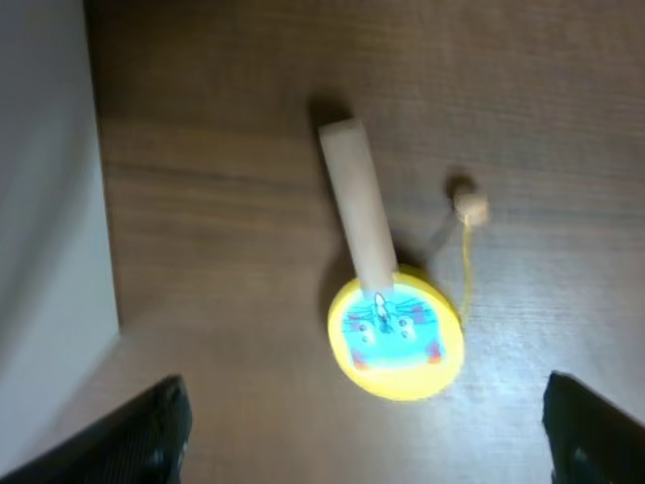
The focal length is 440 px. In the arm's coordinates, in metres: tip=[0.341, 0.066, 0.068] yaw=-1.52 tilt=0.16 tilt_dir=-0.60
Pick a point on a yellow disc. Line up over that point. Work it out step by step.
Yellow disc: pixel (394, 328)
Spot straight below the gripper: (337, 271)
Error right in the image ≈ 0.020 m
Error up in the image ≈ -0.017 m
Image right, in the arm's axes = (cos(yaw), sin(yaw)) = (cos(-1.52), sin(-1.52)) = (0.051, -0.999)
Image up, in the arm's axes = (-sin(yaw), cos(yaw)) = (0.999, 0.051)
Move = error right × image right + error up × image up = 0.020 × (0.051, -0.999) + (-0.017) × (0.999, 0.051) = (-0.016, -0.021) m
Goal = tip + move = (0.341, 0.066) + (-0.016, -0.021) = (0.325, 0.045) m
Distance to move = √((-0.016)² + (-0.021)²) = 0.026 m
Lined up before moving (within 0.02 m)? 0.026 ≥ 0.02, so no
